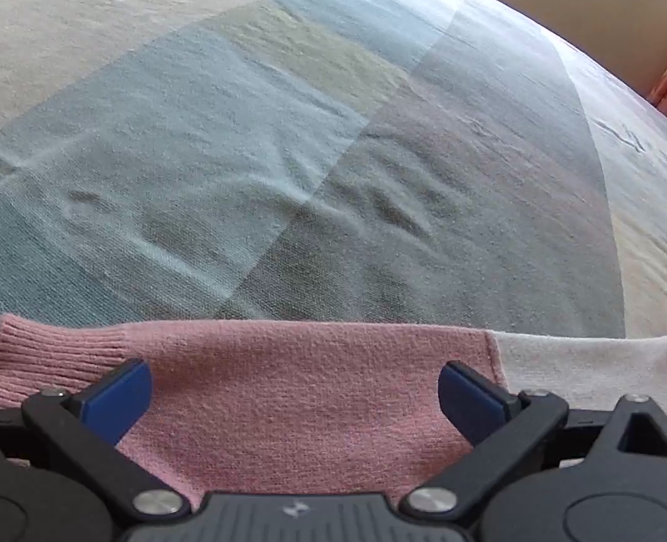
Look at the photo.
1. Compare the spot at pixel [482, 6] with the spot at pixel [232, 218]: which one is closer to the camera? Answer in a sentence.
Of the spot at pixel [482, 6] and the spot at pixel [232, 218], the lower depth value goes to the spot at pixel [232, 218].
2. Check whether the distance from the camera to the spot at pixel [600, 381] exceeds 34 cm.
No
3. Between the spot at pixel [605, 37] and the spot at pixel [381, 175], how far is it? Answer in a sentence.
Between the spot at pixel [381, 175] and the spot at pixel [605, 37], the distance is 231.2 cm.
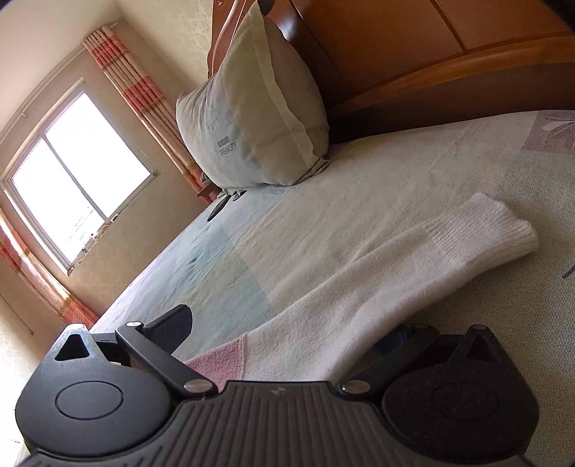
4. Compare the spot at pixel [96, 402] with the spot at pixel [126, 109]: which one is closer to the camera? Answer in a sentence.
Of the spot at pixel [96, 402] and the spot at pixel [126, 109], the lower depth value goes to the spot at pixel [96, 402].
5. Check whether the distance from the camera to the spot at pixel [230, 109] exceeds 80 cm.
No
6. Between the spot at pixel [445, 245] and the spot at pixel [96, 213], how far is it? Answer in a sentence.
Between the spot at pixel [96, 213] and the spot at pixel [445, 245], the distance is 279.1 cm.
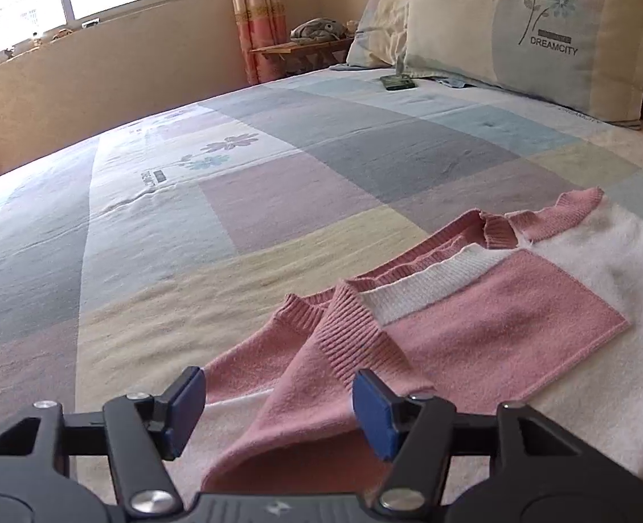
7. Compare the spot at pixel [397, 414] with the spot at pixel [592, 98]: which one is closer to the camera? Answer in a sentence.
Of the spot at pixel [397, 414] and the spot at pixel [592, 98], the lower depth value goes to the spot at pixel [397, 414].
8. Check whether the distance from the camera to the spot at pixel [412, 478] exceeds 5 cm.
Yes
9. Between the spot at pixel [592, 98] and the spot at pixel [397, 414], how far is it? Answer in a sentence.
Between the spot at pixel [397, 414] and the spot at pixel [592, 98], the distance is 85.8 cm.
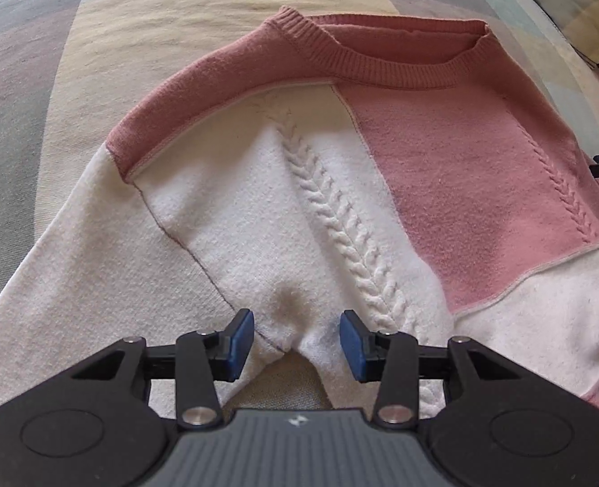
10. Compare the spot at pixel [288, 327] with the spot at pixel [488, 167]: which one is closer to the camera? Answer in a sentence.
Of the spot at pixel [288, 327] and the spot at pixel [488, 167], the lower depth value goes to the spot at pixel [288, 327].
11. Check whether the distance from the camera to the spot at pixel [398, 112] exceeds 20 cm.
Yes
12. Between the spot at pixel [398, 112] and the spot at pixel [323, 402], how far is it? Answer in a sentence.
Between the spot at pixel [323, 402] and the spot at pixel [398, 112], the distance is 22.2 cm.
